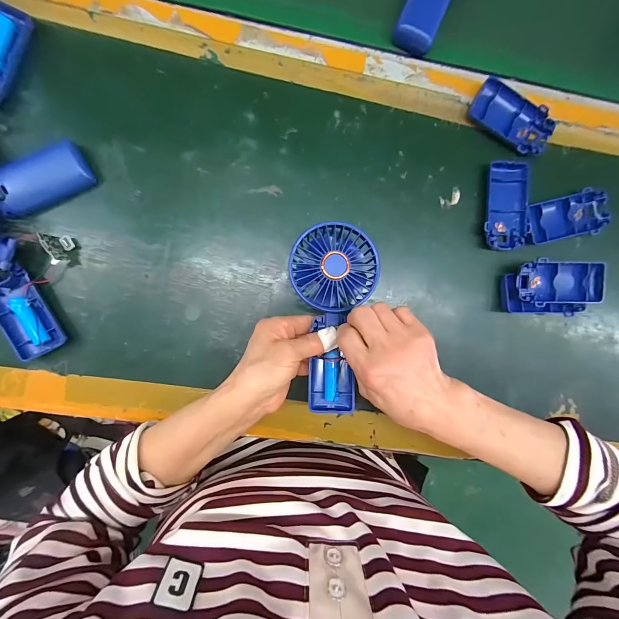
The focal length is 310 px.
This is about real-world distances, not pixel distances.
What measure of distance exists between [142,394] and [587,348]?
51.3cm

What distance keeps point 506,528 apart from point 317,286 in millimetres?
1161

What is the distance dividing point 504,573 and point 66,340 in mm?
425

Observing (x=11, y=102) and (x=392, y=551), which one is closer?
(x=392, y=551)

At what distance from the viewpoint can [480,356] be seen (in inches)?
14.03

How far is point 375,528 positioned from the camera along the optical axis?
238mm

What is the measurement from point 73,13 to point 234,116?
0.179 m

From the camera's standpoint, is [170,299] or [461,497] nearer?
[170,299]

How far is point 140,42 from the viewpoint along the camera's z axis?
31.4 centimetres

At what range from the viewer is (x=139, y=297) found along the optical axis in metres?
0.320

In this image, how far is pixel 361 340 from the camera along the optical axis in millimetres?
259

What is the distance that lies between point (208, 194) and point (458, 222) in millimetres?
277

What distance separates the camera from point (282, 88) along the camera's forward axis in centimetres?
32.8

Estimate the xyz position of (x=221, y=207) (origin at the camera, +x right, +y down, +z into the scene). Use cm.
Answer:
(-9.3, -10.8, 32.6)

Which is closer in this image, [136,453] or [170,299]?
[136,453]

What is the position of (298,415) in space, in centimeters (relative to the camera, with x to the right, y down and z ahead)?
(-1.2, 11.6, 33.6)

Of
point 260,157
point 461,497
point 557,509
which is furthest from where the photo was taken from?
point 461,497

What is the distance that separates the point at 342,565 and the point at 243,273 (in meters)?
0.262

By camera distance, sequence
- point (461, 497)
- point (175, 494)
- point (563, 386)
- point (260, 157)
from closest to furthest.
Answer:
point (175, 494)
point (260, 157)
point (563, 386)
point (461, 497)

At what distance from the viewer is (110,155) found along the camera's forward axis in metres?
0.317

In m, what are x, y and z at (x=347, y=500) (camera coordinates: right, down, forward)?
(0.031, 0.156, 0.252)

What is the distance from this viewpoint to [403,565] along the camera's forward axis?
0.720 feet

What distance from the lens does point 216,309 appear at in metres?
0.330
